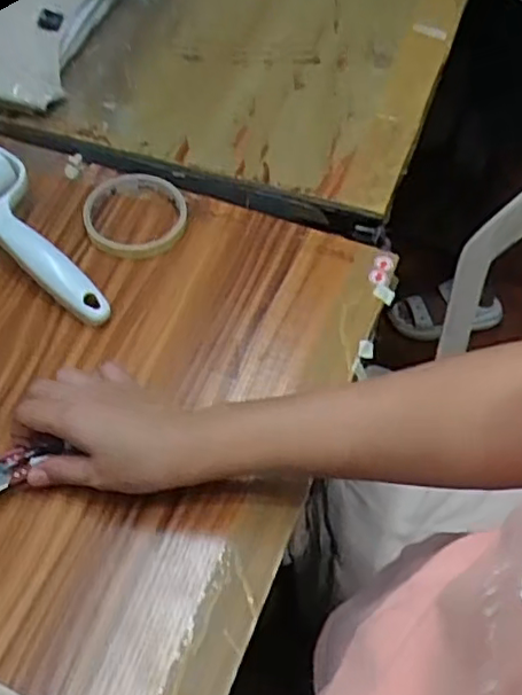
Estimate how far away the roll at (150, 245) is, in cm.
58.3
